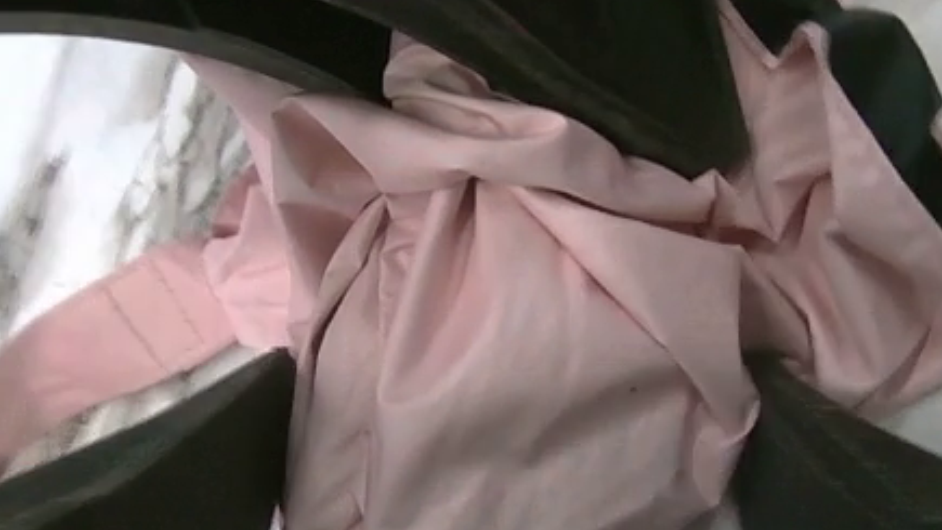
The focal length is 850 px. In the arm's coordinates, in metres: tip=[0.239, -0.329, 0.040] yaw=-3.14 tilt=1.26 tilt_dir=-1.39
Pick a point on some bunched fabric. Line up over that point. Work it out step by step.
Bunched fabric: pixel (503, 371)
Spot straight below the gripper: (515, 378)
Error right in the picture ≈ 0.018 m
Error up in the picture ≈ -0.007 m
Picture right, in the arm's axes = (cos(yaw), sin(yaw)) = (cos(-3.14), sin(-3.14)) = (-1.000, -0.002)
Picture up, in the arm's axes = (-sin(yaw), cos(yaw)) = (0.002, -1.000)
Move = error right · picture right + error up · picture up = 0.018 · (-1.000, -0.002) + (-0.007) · (0.002, -1.000) = (-0.018, 0.007) m
Goal = tip + move = (0.239, -0.329) + (-0.018, 0.007) = (0.221, -0.322) m
Length of the move = √((-0.018)² + 0.007²) = 0.019 m
Lined up before the move (within 0.02 m)? 0.019 < 0.02, so yes
